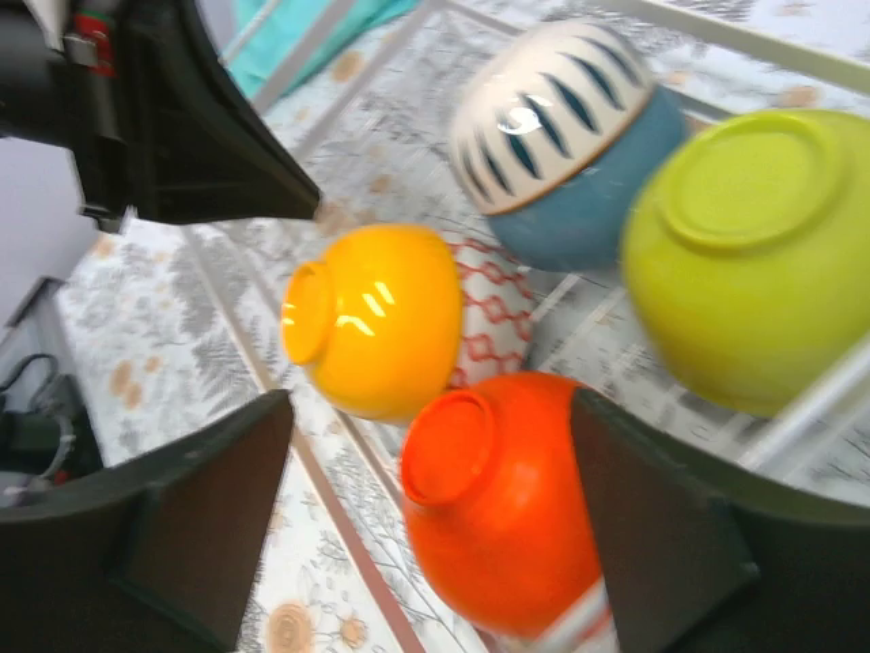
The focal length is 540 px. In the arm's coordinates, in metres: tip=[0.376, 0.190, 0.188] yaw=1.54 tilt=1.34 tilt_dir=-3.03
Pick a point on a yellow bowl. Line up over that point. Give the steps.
Yellow bowl: pixel (748, 237)
Spot straight below the gripper: (515, 443)
Error right in the image ≈ 0.087 m
Error up in the image ≈ 0.052 m
Image right, in the arm's axes = (cos(yaw), sin(yaw)) = (cos(1.54), sin(1.54)) = (0.031, 1.000)
Image up, in the arm's axes = (-sin(yaw), cos(yaw)) = (-1.000, 0.031)
Move = error right × image right + error up × image up = 0.087 × (0.031, 1.000) + 0.052 × (-1.000, 0.031) = (-0.049, 0.089) m
Goal = tip + move = (0.376, 0.190) + (-0.049, 0.089) = (0.327, 0.279) m
Length of the move = √((-0.049)² + 0.089²) = 0.102 m
Lined up before the move (within 0.02 m)? 0.102 ≥ 0.02, so no
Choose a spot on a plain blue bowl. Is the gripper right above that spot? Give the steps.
Plain blue bowl: pixel (566, 230)
Spot straight below the gripper: (515, 443)
Error right in the image ≈ 0.018 m
Error up in the image ≈ 0.109 m
Image right, in the arm's axes = (cos(yaw), sin(yaw)) = (cos(1.54), sin(1.54)) = (0.031, 1.000)
Image up, in the arm's axes = (-sin(yaw), cos(yaw)) = (-1.000, 0.031)
Move = error right × image right + error up × image up = 0.018 × (0.031, 1.000) + 0.109 × (-1.000, 0.031) = (-0.108, 0.021) m
Goal = tip + move = (0.376, 0.190) + (-0.108, 0.021) = (0.268, 0.211) m
Length of the move = √((-0.108)² + 0.021²) = 0.110 m
Lined up (within 0.02 m)? 0.110 ≥ 0.02, so no
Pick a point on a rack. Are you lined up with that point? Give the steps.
Rack: pixel (373, 150)
Spot straight below the gripper: (515, 443)
Error right in the image ≈ -0.161 m
Error up in the image ≈ 0.299 m
Image right, in the arm's axes = (cos(yaw), sin(yaw)) = (cos(1.54), sin(1.54)) = (0.031, 1.000)
Image up, in the arm's axes = (-sin(yaw), cos(yaw)) = (-1.000, 0.031)
Move = error right × image right + error up × image up = -0.161 × (0.031, 1.000) + 0.299 × (-1.000, 0.031) = (-0.304, -0.152) m
Goal = tip + move = (0.376, 0.190) + (-0.304, -0.152) = (0.072, 0.038) m
Length of the move = √((-0.304)² + (-0.152)²) = 0.340 m
Lined up (within 0.02 m)? 0.340 ≥ 0.02, so no
